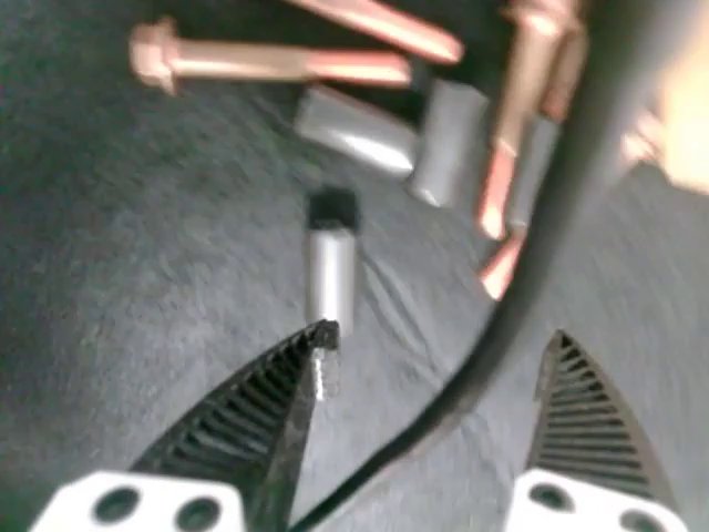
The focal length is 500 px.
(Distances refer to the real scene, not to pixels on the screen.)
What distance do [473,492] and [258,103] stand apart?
170mm

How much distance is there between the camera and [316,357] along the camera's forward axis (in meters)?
0.125

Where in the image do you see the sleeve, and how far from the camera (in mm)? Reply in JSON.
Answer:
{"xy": [330, 278], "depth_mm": 165}

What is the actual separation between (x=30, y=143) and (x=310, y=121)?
8.7 centimetres

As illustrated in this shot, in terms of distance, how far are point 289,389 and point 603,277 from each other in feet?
0.429

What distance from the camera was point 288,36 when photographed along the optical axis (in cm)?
15.3

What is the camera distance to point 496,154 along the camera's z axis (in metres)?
0.164

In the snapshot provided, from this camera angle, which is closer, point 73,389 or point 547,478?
point 547,478

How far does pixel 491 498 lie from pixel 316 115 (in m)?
0.166

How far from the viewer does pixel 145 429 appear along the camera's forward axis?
0.599 feet

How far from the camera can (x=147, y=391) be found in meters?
0.179

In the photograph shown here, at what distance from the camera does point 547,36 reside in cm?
14.5

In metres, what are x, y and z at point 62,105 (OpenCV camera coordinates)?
(-0.093, -0.048, 0.151)

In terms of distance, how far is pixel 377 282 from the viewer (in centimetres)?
17.7

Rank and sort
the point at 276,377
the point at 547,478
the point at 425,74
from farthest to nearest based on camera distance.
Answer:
the point at 425,74 → the point at 276,377 → the point at 547,478

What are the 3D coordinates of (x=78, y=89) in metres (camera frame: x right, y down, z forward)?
(-0.087, -0.053, 0.150)

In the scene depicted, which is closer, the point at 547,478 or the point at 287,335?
the point at 547,478

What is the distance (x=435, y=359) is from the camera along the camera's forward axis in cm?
18.7
